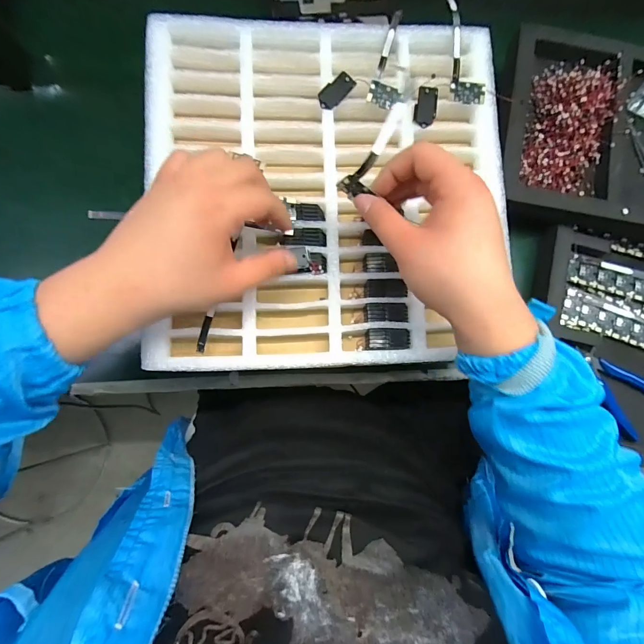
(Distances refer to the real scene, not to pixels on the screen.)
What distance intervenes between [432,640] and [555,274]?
38.1 centimetres

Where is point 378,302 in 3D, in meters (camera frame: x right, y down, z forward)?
(0.053, -0.018, 0.338)

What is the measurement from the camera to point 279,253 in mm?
275

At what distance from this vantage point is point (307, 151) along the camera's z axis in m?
0.354

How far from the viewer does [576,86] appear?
16.14 inches

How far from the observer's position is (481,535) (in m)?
0.334

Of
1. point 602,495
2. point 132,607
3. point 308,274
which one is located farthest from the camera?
point 308,274

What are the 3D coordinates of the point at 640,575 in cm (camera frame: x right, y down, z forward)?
(21.4, 17.1, 23.2)

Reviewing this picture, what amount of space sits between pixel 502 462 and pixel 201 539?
23.1cm

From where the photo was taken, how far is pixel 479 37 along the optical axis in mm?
377

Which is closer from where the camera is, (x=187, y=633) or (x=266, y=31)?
(x=187, y=633)

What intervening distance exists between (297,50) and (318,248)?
206 millimetres

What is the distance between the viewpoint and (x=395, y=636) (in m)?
0.200

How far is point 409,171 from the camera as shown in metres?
0.257

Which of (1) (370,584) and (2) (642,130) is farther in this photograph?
(2) (642,130)

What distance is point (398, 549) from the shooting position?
26.8 centimetres

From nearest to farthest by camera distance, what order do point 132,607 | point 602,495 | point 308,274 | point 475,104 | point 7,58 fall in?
point 132,607 → point 602,495 → point 308,274 → point 475,104 → point 7,58

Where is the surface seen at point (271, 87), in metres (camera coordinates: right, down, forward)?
(-0.050, -0.230, 0.362)

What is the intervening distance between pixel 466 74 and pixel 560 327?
293 millimetres

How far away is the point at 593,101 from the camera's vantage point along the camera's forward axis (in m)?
0.407

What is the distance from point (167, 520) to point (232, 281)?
0.173 meters

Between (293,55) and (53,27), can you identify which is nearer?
(293,55)

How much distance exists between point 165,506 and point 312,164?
0.325 metres
